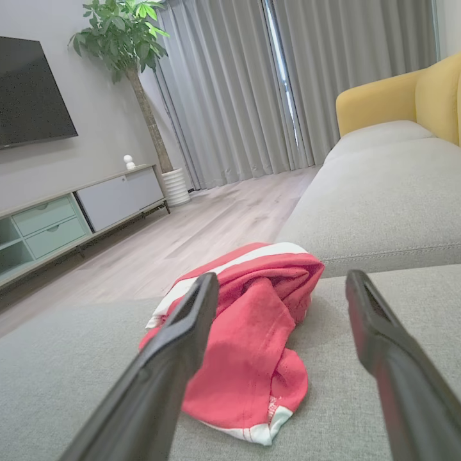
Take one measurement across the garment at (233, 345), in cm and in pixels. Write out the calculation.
True span ≈ 18.1 cm
Endpoints: (195, 418), (287, 243)
Span in pixels = √((287 - 195)² + (418 - 243)²) = 198 px
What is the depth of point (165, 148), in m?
3.353
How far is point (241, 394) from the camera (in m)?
0.235
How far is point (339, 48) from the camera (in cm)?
305.2
